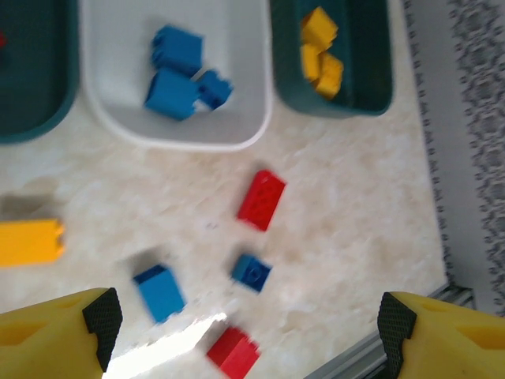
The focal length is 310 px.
In the camera image, which way should you move to go from the blue brick at pixel x=156, y=283 toward the yellow lego at pixel x=28, y=242, right or left?
A: right B: left
Answer:
B
Moving the blue brick at pixel x=156, y=283 only sideways to close the gap with the yellow lego at pixel x=28, y=242, does it go right or left?
A: right B: left
Answer:
B
